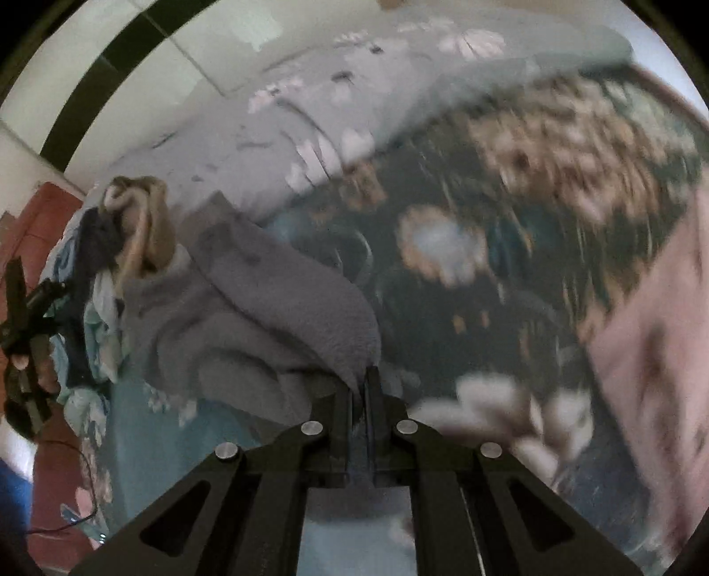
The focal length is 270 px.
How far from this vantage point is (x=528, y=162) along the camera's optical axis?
0.666 feet

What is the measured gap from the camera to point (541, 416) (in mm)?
138

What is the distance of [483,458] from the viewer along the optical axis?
2.40 inches

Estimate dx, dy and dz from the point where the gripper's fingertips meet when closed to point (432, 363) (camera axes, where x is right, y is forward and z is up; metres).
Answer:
(0.056, 0.057, -0.005)

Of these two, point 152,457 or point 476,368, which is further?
point 152,457

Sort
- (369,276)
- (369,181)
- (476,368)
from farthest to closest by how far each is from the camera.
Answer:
(369,181)
(369,276)
(476,368)

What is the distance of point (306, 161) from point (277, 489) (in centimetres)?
33.3

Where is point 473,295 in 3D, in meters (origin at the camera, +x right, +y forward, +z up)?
(0.090, 0.191, 0.007)

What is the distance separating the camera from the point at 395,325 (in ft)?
0.689

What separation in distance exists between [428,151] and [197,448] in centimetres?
43.8

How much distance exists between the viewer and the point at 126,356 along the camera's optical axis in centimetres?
41.7

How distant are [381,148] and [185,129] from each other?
1.160 meters

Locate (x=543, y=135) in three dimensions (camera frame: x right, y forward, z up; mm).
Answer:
(213, 204, 189)

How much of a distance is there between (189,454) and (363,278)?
11.81 inches

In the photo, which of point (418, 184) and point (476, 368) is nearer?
point (476, 368)

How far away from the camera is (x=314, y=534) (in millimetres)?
166

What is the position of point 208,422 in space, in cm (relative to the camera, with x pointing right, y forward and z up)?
(-16.7, 26.1, -13.5)

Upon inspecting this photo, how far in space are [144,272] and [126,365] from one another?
231 mm

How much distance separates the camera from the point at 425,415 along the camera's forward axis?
17.4cm

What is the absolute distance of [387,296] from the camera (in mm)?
222

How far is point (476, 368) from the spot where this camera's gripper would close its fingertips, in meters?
0.094

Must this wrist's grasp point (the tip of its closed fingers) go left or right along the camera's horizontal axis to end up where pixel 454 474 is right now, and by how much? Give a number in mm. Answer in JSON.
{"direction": "right", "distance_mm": 25}

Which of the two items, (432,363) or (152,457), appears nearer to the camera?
(432,363)

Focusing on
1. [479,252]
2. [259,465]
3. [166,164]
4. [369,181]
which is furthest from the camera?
[166,164]

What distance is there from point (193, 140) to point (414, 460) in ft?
3.351

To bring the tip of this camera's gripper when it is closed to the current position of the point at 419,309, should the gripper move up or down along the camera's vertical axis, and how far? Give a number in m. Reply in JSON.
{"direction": "up", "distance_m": 0.033}

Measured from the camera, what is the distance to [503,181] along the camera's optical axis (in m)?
0.210
